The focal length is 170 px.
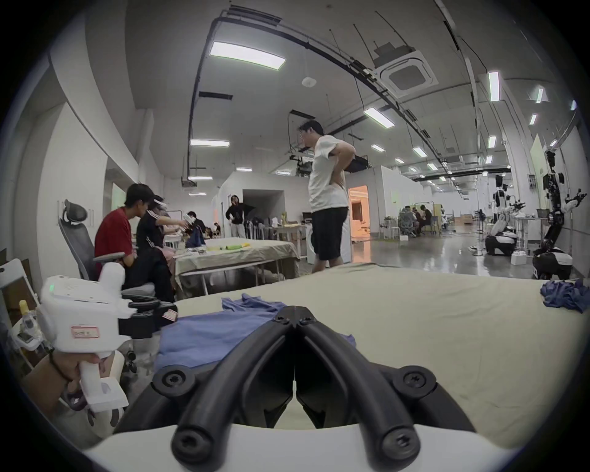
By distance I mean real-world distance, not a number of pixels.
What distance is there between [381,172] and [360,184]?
1.218 metres

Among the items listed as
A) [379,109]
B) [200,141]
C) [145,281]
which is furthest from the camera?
[200,141]

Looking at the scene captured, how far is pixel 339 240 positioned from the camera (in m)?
1.360

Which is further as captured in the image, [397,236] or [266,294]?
[397,236]

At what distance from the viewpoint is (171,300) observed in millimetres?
1105

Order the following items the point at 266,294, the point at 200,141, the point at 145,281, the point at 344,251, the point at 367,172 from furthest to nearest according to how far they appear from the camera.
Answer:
1. the point at 367,172
2. the point at 200,141
3. the point at 344,251
4. the point at 145,281
5. the point at 266,294

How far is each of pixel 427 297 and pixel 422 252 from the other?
12.284 ft

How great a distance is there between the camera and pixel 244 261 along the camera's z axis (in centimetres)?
150.9

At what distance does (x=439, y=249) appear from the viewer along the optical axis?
323.3 centimetres

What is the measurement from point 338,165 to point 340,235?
55.0cm

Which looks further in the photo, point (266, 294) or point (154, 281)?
point (154, 281)

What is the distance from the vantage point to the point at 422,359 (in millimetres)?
231

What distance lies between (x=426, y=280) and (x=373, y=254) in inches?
128.56

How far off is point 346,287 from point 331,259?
641mm

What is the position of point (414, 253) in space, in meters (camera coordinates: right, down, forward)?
(2.702, 0.379, 3.343)

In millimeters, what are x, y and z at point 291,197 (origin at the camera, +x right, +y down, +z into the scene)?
(-129, -1606, 7000)

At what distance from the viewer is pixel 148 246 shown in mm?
1110

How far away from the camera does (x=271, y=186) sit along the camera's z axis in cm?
676.3

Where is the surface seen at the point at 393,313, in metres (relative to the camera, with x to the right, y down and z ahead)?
(0.300, 0.235, 0.444)

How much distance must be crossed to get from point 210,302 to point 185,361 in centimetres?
37.6

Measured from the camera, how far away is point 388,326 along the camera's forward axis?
0.384 m

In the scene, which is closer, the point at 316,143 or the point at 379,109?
the point at 316,143

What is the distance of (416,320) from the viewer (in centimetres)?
37.6
